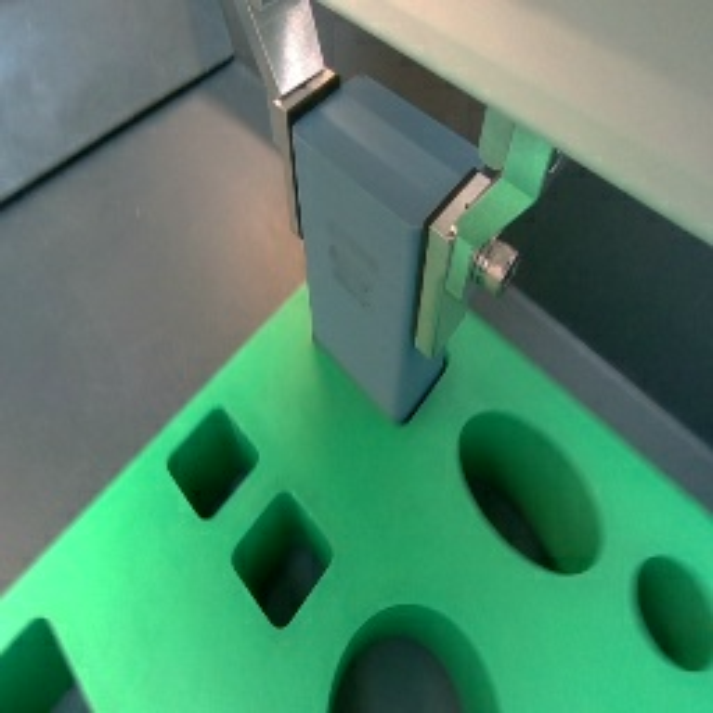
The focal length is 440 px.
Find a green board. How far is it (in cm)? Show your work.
Pixel: (279, 527)
Endpoints: (98, 501), (689, 501)
Size in the image = 689 - 98 = 591 px
Real size ≈ 21.3 cm
Depth = focal length * real size / size in the image = 440 * 21.3 / 591 = 15.9 cm
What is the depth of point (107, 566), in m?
0.15
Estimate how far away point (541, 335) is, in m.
0.24
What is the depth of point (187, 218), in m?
0.29
